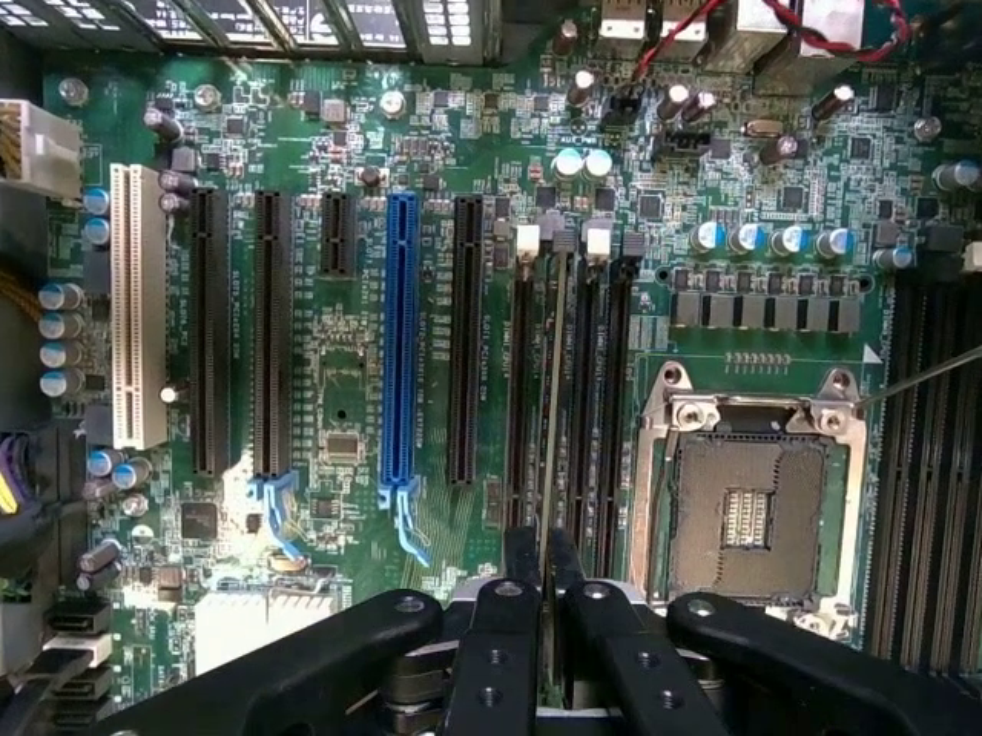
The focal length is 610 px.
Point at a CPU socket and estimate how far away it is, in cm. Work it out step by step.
Location: (752, 505)
Edges: (635, 488), (859, 504)
Size in pixels = √((859 − 635)² + (504 − 488)²) = 225 px
True size ≈ 7.5 cm
Depth = focal length × true size ÷ size in pixels = 610 × 7.5 ÷ 225 = 20.3 cm
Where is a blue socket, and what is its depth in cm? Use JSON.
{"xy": [402, 338], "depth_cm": 18.7}
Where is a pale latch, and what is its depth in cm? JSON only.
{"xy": [528, 239], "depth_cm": 17.6}
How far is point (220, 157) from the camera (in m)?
0.188
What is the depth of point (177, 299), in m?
0.191
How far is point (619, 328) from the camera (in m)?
0.191
